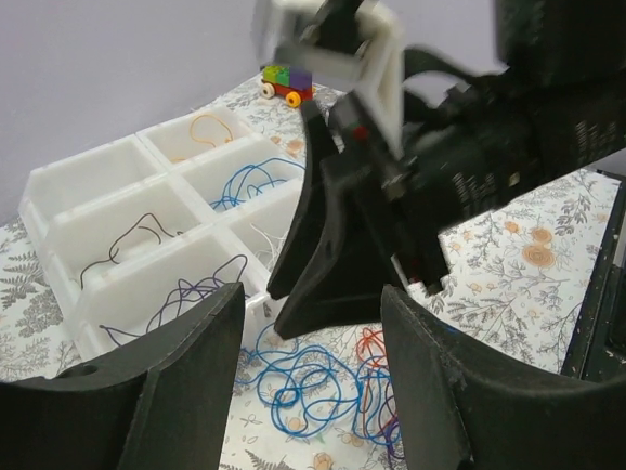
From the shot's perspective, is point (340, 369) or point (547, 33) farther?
point (340, 369)

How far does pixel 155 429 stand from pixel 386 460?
36.4 centimetres

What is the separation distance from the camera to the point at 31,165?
2.036 feet

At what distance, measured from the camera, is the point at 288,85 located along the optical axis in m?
0.808

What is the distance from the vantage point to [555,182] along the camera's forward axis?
64.8 cm

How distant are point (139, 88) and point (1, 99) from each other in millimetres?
211

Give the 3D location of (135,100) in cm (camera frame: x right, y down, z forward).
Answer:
(-30.1, -23.0, 72.5)

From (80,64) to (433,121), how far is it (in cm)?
61.6

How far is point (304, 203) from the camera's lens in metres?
0.235

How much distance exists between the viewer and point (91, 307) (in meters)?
0.420

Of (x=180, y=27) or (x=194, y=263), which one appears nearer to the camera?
(x=194, y=263)

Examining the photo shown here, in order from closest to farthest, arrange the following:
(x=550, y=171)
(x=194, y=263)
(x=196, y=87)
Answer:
(x=550, y=171)
(x=194, y=263)
(x=196, y=87)

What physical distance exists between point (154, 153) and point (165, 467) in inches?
22.18

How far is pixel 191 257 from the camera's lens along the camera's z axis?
46.8 centimetres

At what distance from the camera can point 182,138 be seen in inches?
25.66

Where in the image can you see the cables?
(315, 386)

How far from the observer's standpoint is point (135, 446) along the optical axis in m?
0.061

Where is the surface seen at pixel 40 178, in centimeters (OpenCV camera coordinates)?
(-35.9, -7.5, 55.8)
